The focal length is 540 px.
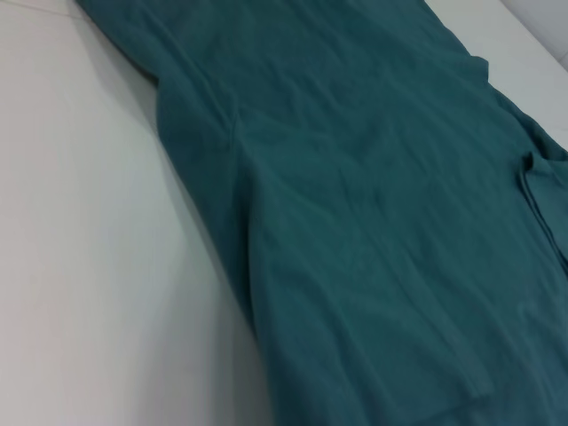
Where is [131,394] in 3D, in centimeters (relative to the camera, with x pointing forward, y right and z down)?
(19.6, -5.3, 6.4)

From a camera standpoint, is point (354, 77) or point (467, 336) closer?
point (467, 336)

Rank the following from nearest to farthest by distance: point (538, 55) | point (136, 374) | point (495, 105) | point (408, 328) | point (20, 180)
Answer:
point (136, 374) < point (20, 180) < point (408, 328) < point (495, 105) < point (538, 55)

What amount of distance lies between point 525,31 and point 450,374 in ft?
2.779

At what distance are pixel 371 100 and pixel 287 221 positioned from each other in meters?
0.202

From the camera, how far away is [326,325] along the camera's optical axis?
0.791 feet

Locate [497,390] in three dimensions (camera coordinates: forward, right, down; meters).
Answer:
(0.286, 0.115, 0.091)

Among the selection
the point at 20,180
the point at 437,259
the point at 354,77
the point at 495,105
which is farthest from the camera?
the point at 495,105

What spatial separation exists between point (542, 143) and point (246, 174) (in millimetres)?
401

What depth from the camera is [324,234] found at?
29.9 cm

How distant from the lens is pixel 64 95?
0.278m

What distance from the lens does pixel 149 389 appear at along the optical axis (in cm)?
20.1

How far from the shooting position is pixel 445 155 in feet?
1.466

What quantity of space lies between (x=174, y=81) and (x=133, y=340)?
0.163 m

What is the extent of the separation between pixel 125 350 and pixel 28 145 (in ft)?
0.349

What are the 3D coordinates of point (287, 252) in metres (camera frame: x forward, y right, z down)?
(0.259, 0.004, 0.017)

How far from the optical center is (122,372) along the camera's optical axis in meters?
0.199

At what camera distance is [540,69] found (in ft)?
2.678

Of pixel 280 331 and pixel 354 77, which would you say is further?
pixel 354 77

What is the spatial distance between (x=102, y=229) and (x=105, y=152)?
49 millimetres

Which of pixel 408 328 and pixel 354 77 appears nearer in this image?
pixel 408 328

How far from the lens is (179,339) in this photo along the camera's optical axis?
22.0cm

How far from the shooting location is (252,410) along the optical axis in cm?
21.6
